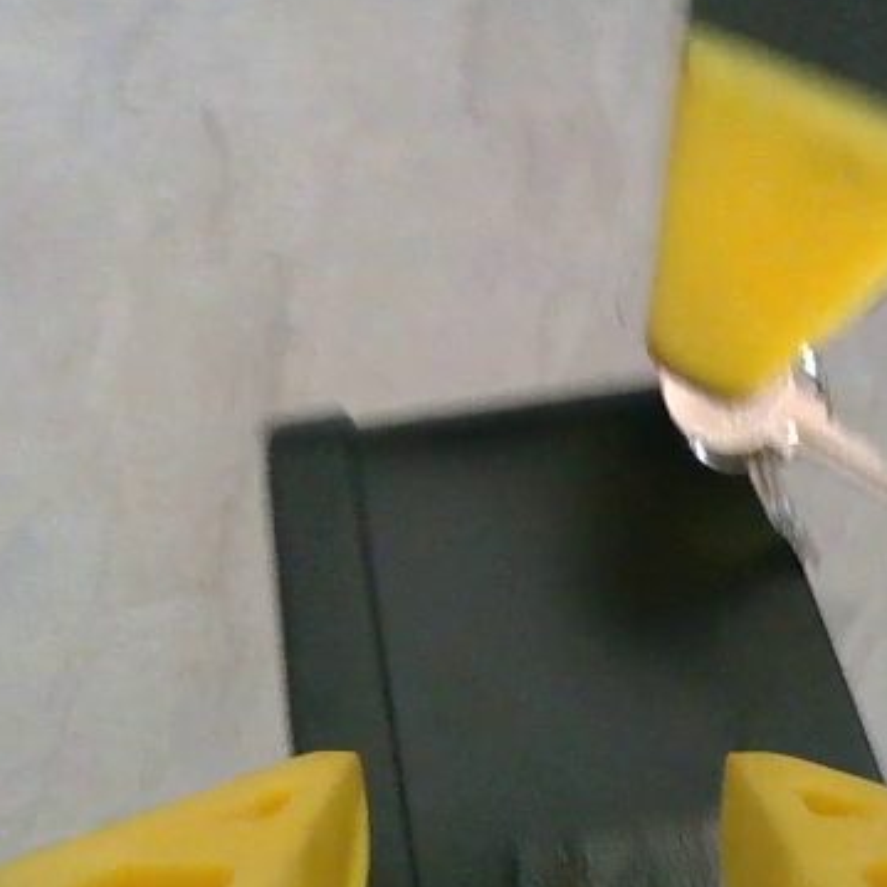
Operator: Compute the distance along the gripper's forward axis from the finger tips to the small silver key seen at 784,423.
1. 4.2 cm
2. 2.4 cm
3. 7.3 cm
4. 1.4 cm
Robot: 1.
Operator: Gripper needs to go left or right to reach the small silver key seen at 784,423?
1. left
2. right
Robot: 2.
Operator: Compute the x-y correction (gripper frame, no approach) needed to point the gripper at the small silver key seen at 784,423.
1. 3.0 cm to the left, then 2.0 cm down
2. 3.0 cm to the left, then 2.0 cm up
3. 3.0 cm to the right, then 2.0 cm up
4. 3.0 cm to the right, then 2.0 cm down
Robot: 3.
